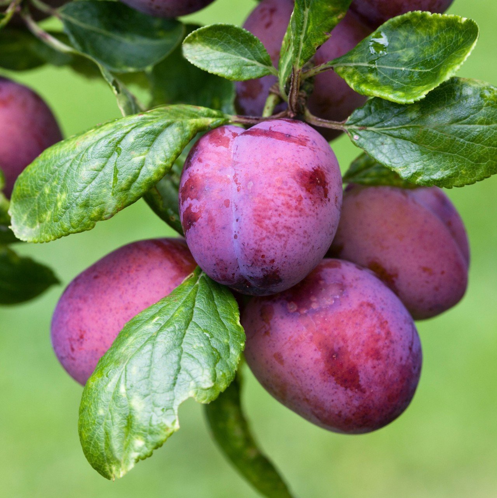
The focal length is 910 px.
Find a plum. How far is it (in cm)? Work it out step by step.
Pixel: (335, 348)
Opposite edges: (250, 300), (413, 393)
Size in pixels = sqrt((413 - 250)^2 + (393 - 300)^2) = 188 px
True size ≈ 5.1 cm
Distance = focal length * true size / size in pixels = 910 * 5.1 / 188 = 24.7 cm
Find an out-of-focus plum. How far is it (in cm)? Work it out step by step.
Pixel: (407, 244)
Opposite edges: (345, 192), (463, 291)
Size in pixels = sqrt((463 - 345)^2 + (291 - 192)^2) = 154 px
True size ≈ 4.8 cm
Distance = focal length * true size / size in pixels = 910 * 4.8 / 154 = 28.4 cm
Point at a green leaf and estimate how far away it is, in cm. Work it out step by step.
Pixel: (102, 171)
Opposite edges: (13, 222), (218, 111)
Size in pixels = sqrt((218 - 13)^2 + (222 - 111)^2) = 233 px
True size ≈ 5.7 cm
Distance = focal length * true size / size in pixels = 910 * 5.7 / 233 = 22.3 cm
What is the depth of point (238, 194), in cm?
22.0
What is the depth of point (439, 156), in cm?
22.3
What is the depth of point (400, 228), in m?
0.284
